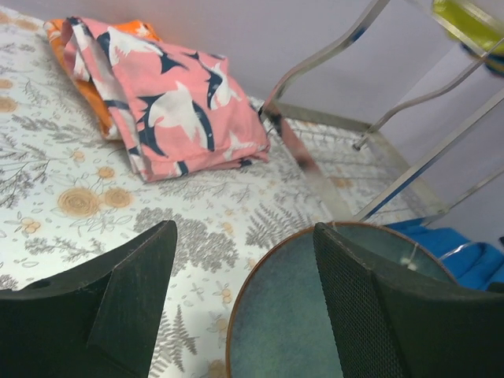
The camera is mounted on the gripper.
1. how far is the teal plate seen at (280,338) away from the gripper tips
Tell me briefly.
Approximately 154 mm.
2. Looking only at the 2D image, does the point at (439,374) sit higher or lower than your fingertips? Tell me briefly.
The point at (439,374) is lower in the 2D image.
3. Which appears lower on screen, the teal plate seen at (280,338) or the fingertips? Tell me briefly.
The teal plate seen at (280,338) is lower in the photo.
